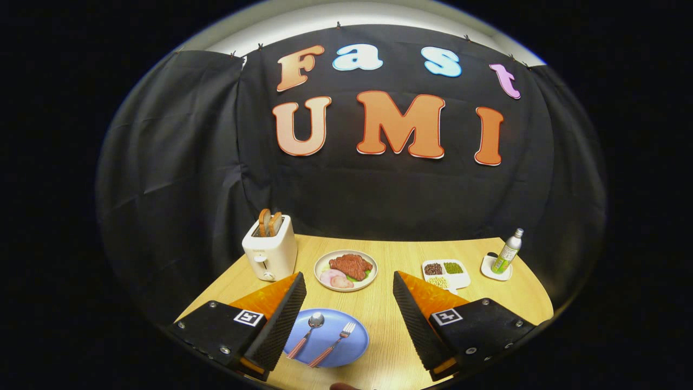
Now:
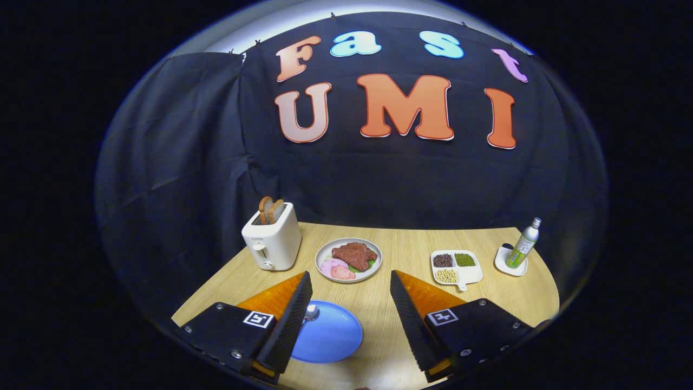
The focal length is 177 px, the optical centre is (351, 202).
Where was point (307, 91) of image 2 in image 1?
[307, 103]
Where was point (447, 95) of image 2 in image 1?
[441, 114]
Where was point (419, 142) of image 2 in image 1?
[412, 159]
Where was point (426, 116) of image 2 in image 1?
[419, 135]
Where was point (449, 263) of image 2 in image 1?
[439, 271]
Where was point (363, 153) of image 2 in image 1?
[357, 169]
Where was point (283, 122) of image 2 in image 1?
[280, 133]
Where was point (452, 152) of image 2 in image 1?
[441, 169]
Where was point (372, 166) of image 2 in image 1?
[366, 181]
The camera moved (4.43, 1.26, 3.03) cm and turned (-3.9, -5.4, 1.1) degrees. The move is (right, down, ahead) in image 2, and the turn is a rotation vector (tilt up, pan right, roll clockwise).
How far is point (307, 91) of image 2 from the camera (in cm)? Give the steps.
In image 1: (307, 103)
Lens distortion: too large to triangulate
Depth ≈ 61.2 cm
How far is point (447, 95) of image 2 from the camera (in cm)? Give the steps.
In image 1: (441, 114)
Lens distortion: too large to triangulate
Depth ≈ 45.6 cm
